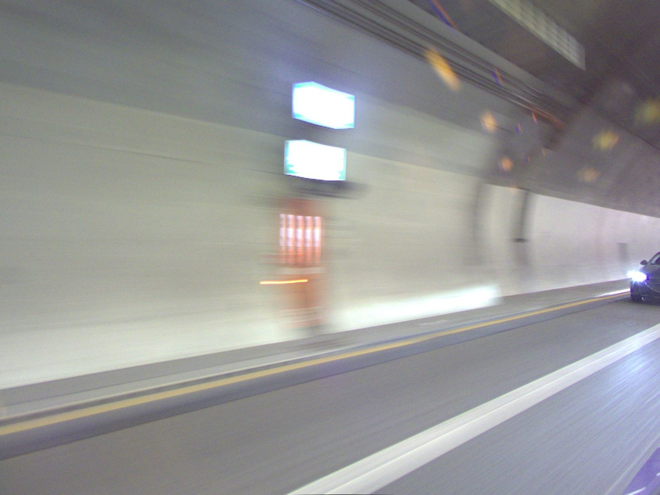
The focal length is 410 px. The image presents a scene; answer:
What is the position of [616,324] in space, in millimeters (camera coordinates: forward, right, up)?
(7773, 5555, -1430)

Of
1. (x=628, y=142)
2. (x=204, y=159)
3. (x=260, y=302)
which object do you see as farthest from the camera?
(x=628, y=142)

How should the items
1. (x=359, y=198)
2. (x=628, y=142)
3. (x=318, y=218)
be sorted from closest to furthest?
(x=318, y=218) < (x=359, y=198) < (x=628, y=142)

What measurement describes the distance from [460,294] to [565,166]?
7097mm

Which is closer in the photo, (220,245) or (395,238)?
(220,245)

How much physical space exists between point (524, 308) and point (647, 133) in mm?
10343

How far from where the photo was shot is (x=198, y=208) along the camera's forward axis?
5.61 metres

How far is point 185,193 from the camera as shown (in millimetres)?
5496

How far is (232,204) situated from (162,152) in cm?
111

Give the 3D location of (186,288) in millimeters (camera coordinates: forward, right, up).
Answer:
(5440, -1878, -514)

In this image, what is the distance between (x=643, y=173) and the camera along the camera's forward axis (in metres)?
17.0

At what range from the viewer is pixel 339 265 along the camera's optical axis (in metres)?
7.04

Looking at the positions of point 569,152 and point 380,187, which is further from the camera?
point 569,152

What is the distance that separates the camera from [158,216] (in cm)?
530

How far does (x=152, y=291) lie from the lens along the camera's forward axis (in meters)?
5.14

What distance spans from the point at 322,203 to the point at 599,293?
392 inches

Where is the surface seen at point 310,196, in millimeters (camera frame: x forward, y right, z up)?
(6730, -312, 799)

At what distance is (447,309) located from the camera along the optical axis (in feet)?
27.9

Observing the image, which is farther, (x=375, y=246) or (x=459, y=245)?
(x=459, y=245)

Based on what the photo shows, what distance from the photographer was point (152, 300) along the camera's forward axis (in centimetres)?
512

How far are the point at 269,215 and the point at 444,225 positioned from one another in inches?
172

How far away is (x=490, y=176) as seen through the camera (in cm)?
976

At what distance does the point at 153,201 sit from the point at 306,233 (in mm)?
2335
